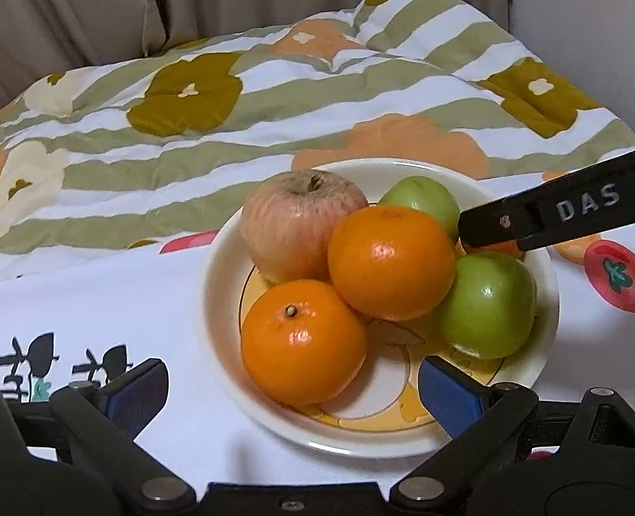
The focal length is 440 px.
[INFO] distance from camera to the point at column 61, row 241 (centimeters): 61.6
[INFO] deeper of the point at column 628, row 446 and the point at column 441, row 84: point at column 441, row 84
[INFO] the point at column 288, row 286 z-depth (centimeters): 20.4
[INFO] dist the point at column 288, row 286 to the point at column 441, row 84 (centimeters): 62.6
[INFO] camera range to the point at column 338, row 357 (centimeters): 18.9
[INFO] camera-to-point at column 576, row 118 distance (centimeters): 61.1
